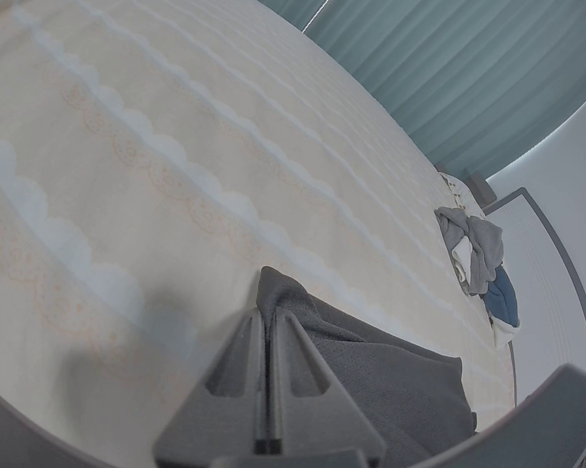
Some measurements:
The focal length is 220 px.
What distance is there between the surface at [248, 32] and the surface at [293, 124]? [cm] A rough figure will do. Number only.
28
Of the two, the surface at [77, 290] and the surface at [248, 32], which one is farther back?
surface at [248, 32]
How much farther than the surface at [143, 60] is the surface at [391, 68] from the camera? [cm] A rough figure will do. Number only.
92
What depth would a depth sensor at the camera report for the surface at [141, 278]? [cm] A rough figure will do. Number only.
8
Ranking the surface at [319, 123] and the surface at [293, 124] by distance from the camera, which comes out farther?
surface at [319, 123]
